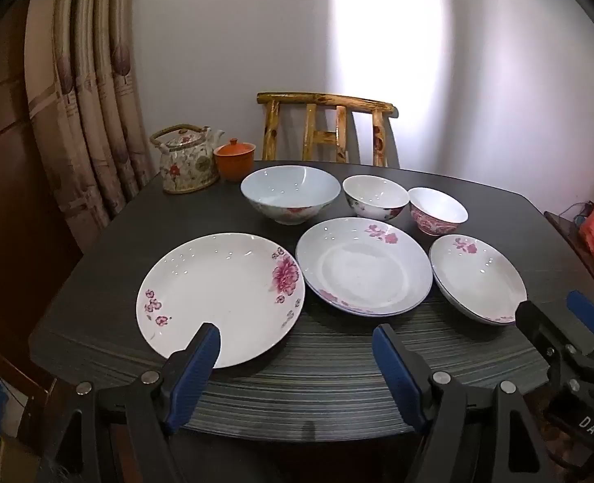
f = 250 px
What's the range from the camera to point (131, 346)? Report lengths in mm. Estimated at 210 millimeters.
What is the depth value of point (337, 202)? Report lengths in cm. Point (337, 202) sits about 45.5 centimeters away.
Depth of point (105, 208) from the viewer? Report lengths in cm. 71.2 centimeters from the camera.
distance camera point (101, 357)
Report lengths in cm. 19.1 centimeters from the camera.
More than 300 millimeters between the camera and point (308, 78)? Yes.
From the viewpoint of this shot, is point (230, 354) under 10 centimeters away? No.
